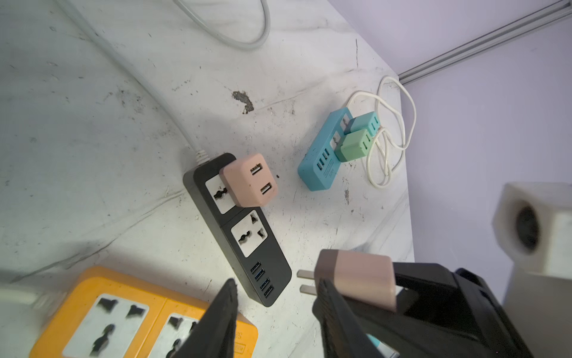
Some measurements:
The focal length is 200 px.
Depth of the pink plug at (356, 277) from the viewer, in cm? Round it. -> 12
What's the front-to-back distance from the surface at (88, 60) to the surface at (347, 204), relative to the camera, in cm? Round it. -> 23
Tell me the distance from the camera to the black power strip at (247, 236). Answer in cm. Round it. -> 22
